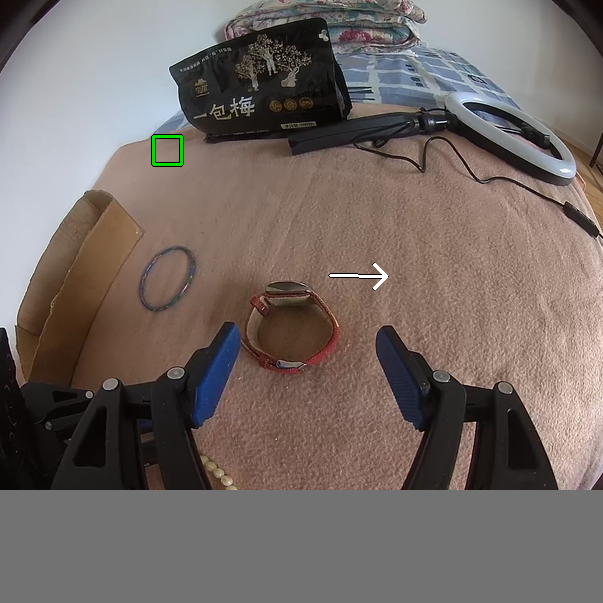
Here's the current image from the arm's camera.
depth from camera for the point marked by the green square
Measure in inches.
Approximately 15.1 inches.
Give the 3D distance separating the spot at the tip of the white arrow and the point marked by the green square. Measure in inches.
About 17.1 inches apart.
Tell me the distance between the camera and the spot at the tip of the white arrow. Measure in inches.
Its depth is about 6.4 inches.
